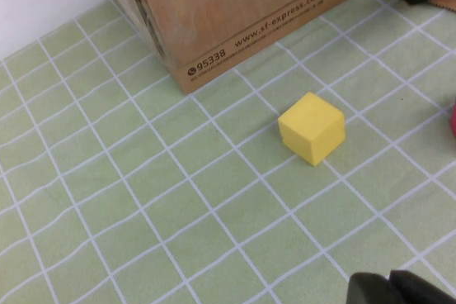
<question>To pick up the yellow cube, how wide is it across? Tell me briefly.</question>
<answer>Maybe 2.0 in.</answer>
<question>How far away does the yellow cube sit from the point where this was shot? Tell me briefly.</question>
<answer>About 15.0 in from the camera.</answer>
